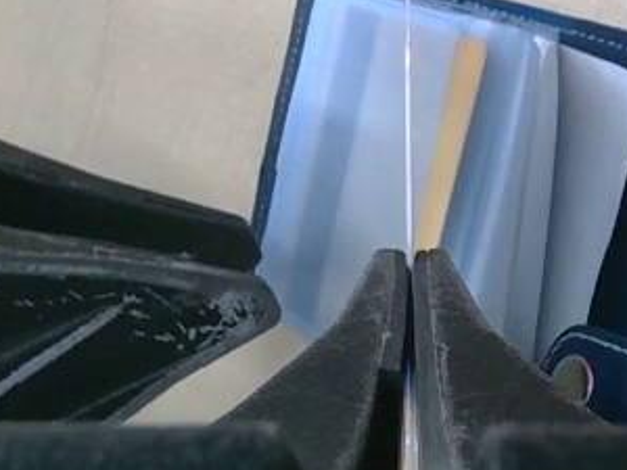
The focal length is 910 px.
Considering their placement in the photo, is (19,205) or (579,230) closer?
(579,230)

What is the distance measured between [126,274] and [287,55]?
3.63 inches

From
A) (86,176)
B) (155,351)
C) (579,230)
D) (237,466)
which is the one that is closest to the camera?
(237,466)

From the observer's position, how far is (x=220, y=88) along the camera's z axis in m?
0.30

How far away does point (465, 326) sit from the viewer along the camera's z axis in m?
0.11

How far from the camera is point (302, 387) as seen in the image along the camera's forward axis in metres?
0.09

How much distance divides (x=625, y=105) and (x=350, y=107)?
84 millimetres

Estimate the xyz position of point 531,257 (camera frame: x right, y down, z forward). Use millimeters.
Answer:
(48, 5, 197)

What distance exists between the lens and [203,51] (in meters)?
0.31

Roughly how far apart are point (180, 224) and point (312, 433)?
0.16m

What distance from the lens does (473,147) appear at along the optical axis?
20.5cm

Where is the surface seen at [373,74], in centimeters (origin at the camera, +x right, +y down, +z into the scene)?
(1.6, -4.2, 23.4)

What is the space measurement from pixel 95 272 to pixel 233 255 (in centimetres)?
5.1

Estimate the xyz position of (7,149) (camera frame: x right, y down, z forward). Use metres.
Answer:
(-0.073, -0.021, 0.229)

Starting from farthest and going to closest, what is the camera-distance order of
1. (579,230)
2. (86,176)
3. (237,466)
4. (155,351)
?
(86,176) > (155,351) > (579,230) > (237,466)

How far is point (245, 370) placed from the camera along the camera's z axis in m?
0.30

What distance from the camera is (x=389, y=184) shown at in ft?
0.75

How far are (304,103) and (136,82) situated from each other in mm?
105

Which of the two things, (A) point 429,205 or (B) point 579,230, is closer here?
(B) point 579,230

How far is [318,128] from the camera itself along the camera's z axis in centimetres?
25.1

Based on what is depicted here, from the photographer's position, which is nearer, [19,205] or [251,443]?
[251,443]

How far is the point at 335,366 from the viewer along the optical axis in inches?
3.76

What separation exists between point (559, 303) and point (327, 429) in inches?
5.00
